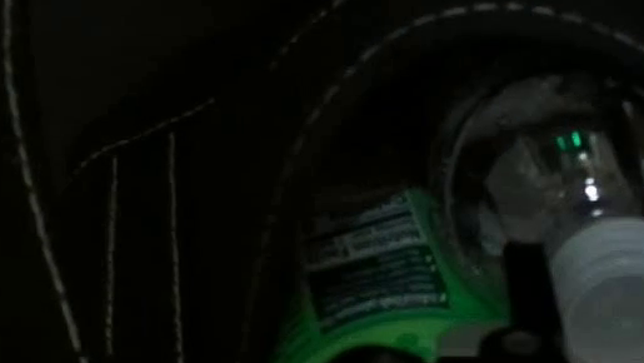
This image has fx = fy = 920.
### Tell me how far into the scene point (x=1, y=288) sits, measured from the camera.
174 millimeters

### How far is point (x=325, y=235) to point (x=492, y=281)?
38 millimeters

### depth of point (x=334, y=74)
189 millimeters

